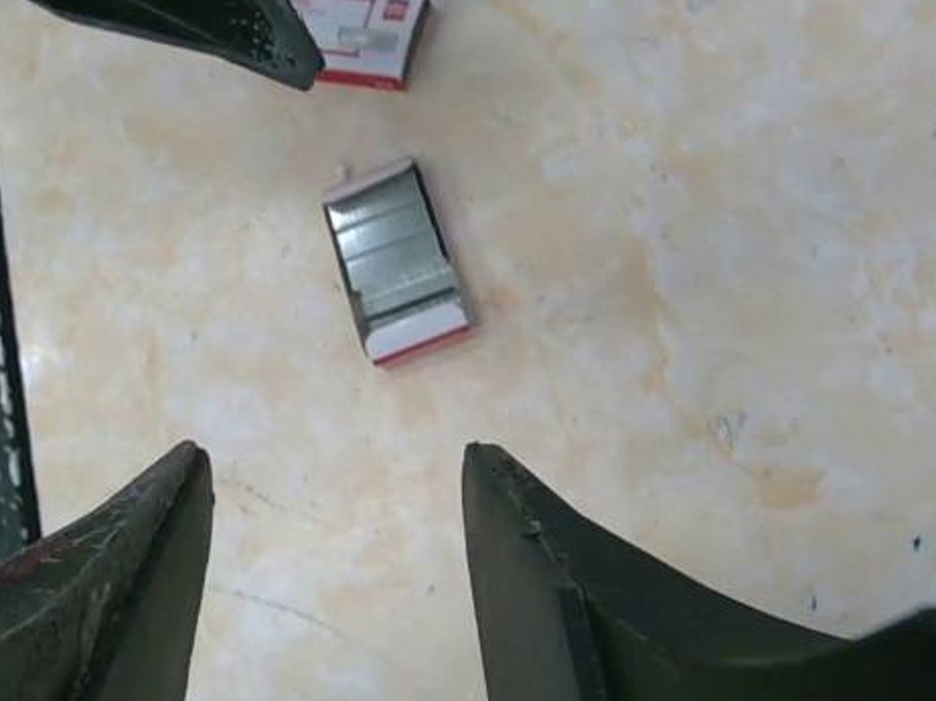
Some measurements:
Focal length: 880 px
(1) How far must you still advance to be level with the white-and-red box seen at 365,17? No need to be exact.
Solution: Looks like 25 cm.
